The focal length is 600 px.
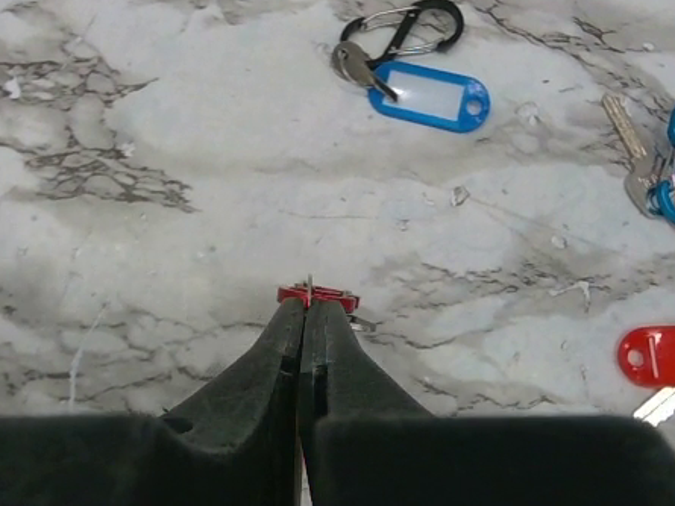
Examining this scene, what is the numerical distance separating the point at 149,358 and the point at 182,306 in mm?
22

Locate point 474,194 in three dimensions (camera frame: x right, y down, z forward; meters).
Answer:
(0.053, -0.023, 0.231)

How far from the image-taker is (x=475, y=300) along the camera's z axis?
22.4cm

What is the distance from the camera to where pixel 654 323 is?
222 mm

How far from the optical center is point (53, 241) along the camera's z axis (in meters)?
0.227

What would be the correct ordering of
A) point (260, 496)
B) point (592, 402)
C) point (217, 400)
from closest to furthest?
1. point (260, 496)
2. point (217, 400)
3. point (592, 402)

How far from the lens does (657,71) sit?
24.1 cm

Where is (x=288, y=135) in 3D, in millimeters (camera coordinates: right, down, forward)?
(-19, -46, 235)

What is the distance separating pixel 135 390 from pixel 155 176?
8.1cm

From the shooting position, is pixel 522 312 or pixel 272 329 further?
pixel 522 312

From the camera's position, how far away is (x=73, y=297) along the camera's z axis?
8.79 inches

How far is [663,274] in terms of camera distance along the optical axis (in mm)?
225

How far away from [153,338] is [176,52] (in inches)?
4.56

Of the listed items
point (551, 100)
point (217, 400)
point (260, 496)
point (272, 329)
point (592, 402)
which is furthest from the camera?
point (551, 100)

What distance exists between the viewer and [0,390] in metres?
0.217

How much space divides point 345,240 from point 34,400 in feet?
0.419

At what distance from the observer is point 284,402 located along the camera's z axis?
85 mm

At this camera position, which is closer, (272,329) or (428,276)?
(272,329)

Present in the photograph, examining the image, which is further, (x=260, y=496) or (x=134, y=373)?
(x=134, y=373)

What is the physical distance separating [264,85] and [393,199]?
7.0 centimetres

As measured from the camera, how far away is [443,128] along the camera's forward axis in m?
0.235

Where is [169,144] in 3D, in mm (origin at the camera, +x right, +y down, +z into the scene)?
(-66, -43, 234)

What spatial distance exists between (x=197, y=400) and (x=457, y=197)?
0.165m
